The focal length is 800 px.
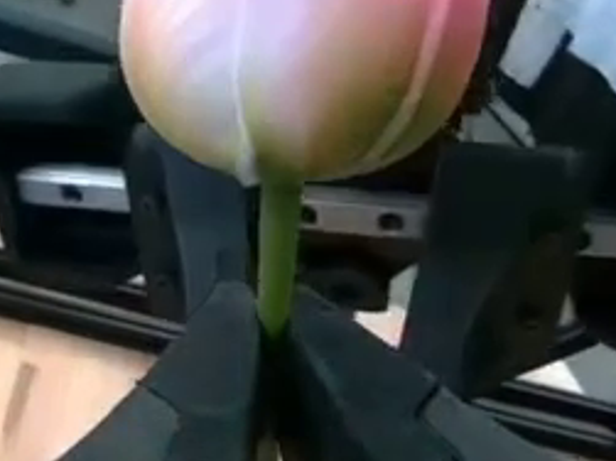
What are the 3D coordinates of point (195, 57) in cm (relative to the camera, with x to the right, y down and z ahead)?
(-1.2, -1.8, 8.0)

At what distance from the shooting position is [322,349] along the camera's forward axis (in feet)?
0.28

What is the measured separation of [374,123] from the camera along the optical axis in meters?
0.08

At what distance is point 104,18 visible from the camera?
38.27 inches

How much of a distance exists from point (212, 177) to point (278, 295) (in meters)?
0.07

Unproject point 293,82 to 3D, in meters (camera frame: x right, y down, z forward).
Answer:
(-0.002, -0.015, 0.080)

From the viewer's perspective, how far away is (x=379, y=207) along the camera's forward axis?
0.18 m

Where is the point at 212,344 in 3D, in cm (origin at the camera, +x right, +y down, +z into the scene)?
(-1.0, 1.2, 8.5)

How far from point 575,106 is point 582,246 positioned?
4807mm

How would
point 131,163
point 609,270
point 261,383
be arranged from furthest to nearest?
1. point 609,270
2. point 131,163
3. point 261,383

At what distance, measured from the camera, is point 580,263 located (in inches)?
7.78

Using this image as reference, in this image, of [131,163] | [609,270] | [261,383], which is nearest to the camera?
[261,383]

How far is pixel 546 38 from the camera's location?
516.3 centimetres

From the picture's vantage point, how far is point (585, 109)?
4635 millimetres

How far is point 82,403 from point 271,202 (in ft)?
1.83

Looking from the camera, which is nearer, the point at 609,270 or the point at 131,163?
the point at 131,163

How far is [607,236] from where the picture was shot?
0.593ft

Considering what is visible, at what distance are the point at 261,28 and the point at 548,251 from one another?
105 mm

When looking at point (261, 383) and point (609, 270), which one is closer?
point (261, 383)

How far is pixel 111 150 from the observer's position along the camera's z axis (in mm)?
190
